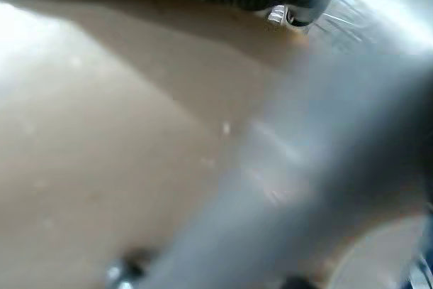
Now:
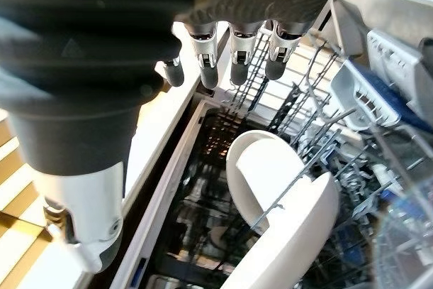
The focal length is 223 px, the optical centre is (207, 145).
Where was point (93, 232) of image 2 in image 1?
moved
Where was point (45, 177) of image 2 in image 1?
moved
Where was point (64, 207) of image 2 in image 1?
moved
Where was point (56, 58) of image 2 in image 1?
moved
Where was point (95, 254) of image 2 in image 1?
moved
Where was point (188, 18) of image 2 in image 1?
moved
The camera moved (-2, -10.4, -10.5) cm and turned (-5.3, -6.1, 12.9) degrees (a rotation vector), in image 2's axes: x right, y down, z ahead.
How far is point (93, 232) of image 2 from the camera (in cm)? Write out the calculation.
In image 1: it moved, so can't triangulate
Depth ≈ 8.4 cm
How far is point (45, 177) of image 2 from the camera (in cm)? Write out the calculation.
In image 1: it moved, so can't triangulate
Depth ≈ 6.5 cm
